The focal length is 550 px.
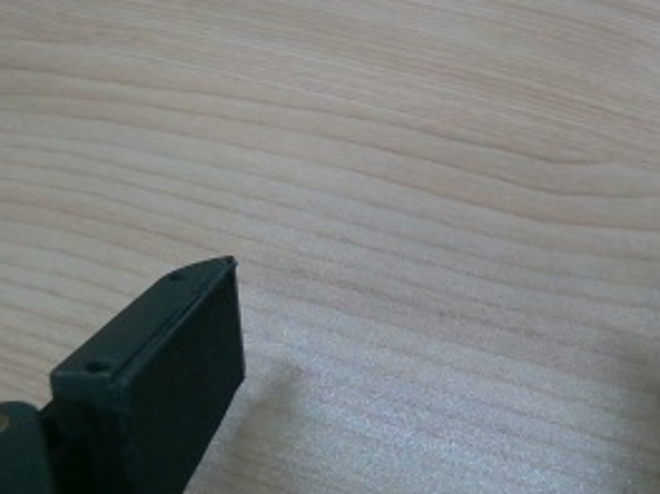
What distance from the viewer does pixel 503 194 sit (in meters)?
0.130

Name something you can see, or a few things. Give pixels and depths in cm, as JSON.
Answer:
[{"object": "table", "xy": [445, 136], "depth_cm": 14.2}]

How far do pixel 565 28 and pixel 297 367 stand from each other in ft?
0.421

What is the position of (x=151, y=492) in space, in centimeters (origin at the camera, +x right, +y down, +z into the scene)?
(-2.1, 2.9, 6.8)

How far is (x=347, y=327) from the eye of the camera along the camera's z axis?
4.65 inches

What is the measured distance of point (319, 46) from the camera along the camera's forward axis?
6.60 inches

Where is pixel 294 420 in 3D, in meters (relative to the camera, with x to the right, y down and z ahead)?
(-0.007, 0.034, 0.110)

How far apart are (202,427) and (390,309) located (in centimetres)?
5.1

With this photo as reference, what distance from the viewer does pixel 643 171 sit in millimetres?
127

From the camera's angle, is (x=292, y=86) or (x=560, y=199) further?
(x=292, y=86)

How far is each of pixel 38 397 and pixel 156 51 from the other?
107 mm

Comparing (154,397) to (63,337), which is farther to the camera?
(63,337)

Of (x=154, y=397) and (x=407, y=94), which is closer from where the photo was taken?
(x=154, y=397)

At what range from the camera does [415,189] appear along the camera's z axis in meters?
0.134

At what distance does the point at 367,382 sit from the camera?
0.111 metres

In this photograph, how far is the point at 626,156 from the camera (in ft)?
0.427

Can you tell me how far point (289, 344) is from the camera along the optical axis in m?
0.118

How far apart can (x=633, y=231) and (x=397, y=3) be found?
105 millimetres
